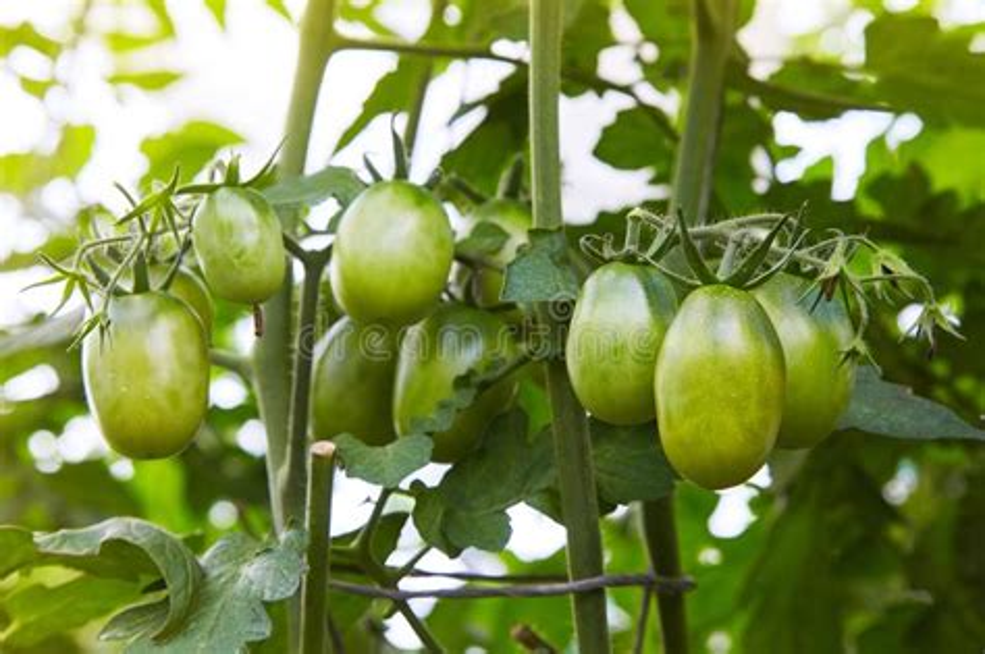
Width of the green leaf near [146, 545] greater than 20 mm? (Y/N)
Y

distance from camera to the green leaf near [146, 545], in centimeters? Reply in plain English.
The camera is separated from the green leaf near [146, 545] by 82.5 cm.

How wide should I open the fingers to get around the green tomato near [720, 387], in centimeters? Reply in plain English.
The physical width of the green tomato near [720, 387] comes out to 4.0 cm.

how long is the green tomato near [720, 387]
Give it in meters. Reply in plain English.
The estimate for the length of the green tomato near [720, 387] is 0.064 m.

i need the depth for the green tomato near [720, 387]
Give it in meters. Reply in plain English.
Seen from the camera, the green tomato near [720, 387] lies at a depth of 0.758 m.

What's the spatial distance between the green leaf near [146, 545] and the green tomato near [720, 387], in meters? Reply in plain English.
In the real scene, the green leaf near [146, 545] and the green tomato near [720, 387] are separated by 0.207 m, point to point.

